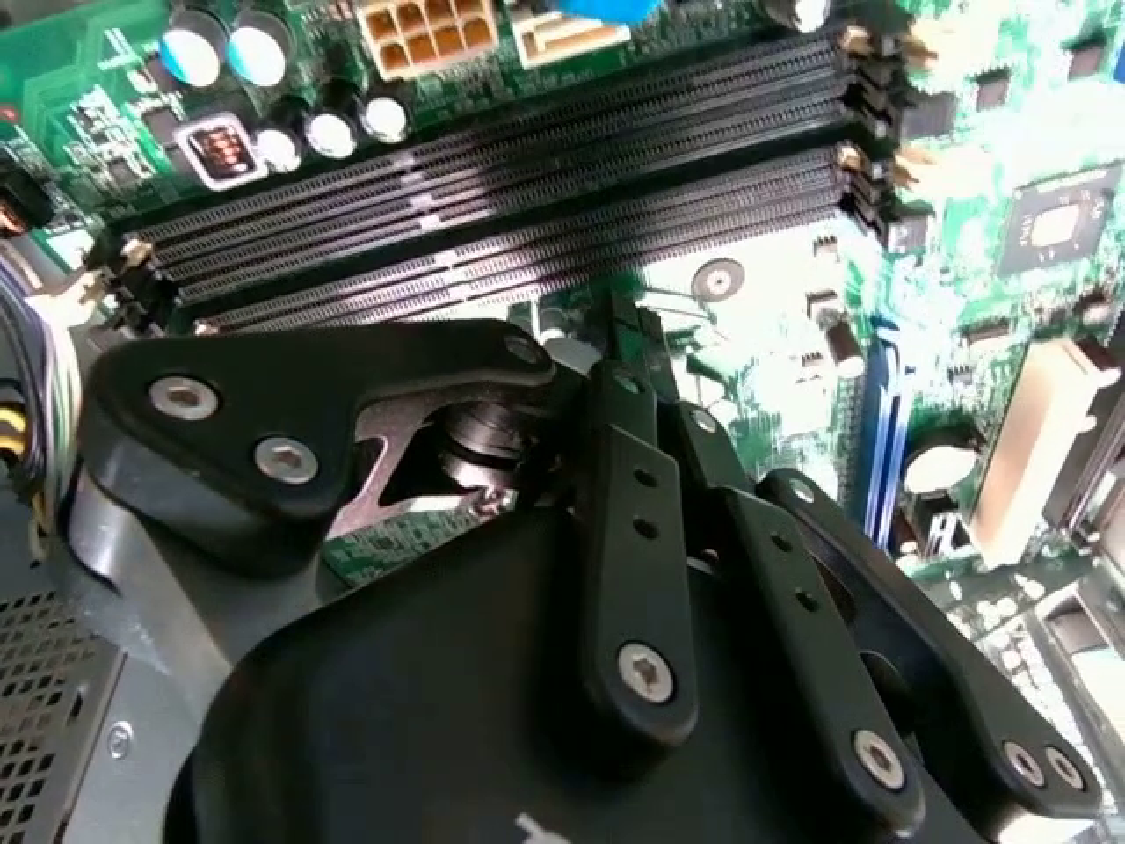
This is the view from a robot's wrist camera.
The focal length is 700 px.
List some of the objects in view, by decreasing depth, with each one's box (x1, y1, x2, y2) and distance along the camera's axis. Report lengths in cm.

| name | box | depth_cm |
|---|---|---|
| green motherboard | [0, 0, 1125, 582] | 14.7 |
| multicolored wire bundle | [0, 250, 81, 533] | 14.0 |

